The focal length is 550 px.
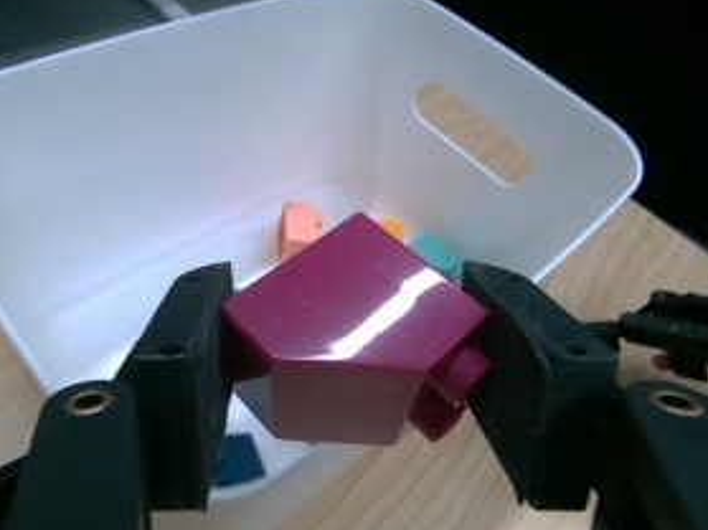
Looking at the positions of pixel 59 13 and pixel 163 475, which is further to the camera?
pixel 59 13

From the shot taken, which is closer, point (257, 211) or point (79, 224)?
point (79, 224)

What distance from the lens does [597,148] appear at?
10.66 inches

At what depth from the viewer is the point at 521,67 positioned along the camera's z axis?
11.23 inches

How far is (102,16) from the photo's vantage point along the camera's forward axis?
1.589 meters

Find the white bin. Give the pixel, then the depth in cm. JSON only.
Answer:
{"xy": [69, 163], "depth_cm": 23.6}

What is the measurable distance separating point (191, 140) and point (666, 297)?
0.928 feet

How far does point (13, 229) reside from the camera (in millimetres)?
229

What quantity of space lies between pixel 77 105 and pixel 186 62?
56 millimetres

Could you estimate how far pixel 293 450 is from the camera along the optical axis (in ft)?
0.911

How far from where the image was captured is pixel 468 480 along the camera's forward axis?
0.300 m

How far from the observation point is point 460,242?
355 mm

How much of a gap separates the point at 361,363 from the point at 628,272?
1.328 feet

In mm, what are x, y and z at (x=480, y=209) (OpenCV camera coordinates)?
(73, -33, 336)

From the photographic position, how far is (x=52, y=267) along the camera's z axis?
0.864 ft

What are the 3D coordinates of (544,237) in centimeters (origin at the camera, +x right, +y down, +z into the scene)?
(10.1, -1.5, 30.8)

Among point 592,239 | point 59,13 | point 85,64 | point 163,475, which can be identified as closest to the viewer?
point 163,475
